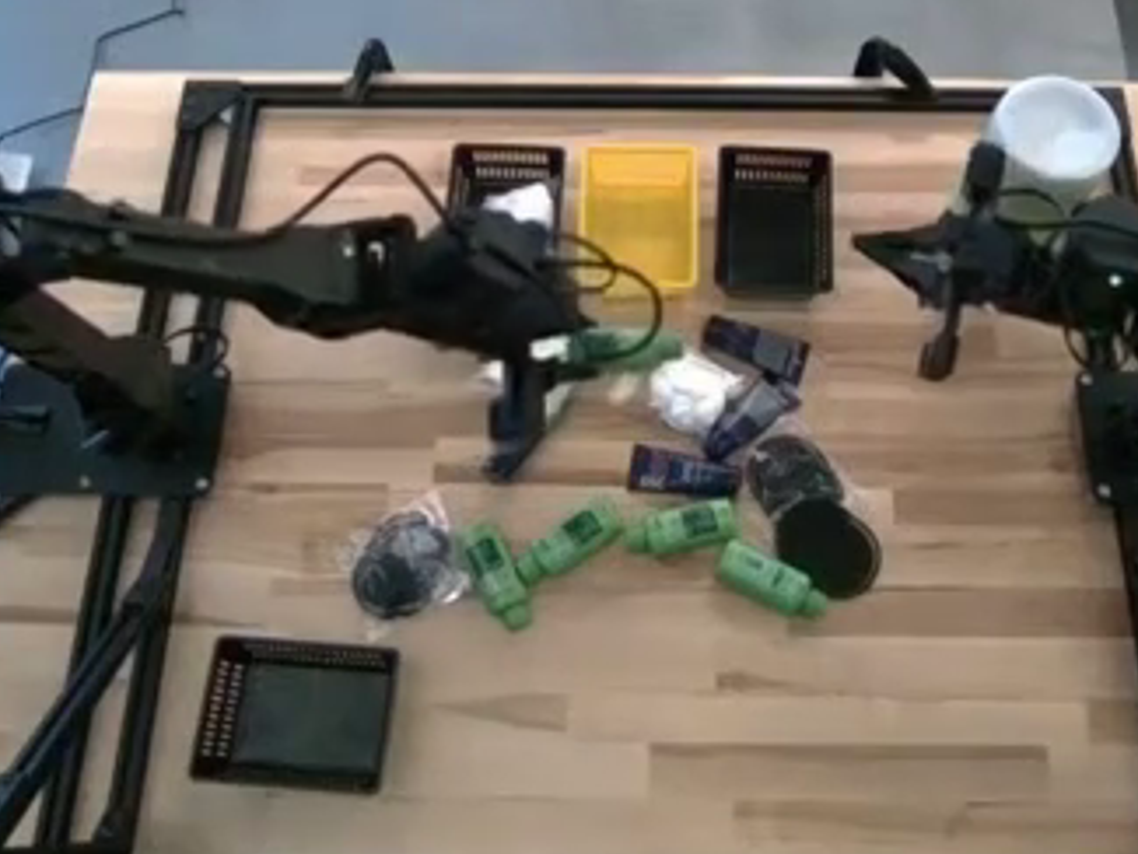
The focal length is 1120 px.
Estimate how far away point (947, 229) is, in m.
0.856
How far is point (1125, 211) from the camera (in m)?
0.780
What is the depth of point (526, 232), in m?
0.920
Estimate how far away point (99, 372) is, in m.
0.856
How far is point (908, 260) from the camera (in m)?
0.870
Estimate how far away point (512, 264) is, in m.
0.794
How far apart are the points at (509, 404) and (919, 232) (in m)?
0.347
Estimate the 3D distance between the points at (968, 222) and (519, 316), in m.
0.353
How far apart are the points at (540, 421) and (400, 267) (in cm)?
16.4
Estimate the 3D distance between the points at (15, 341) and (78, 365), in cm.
6.0
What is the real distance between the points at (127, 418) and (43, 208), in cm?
27.7
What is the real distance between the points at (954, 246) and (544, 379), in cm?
33.9
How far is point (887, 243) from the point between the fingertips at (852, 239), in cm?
2.8
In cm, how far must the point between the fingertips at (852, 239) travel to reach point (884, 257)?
3.0
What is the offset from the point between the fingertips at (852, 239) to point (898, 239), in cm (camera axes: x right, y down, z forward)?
3.3, 0.0, -1.5
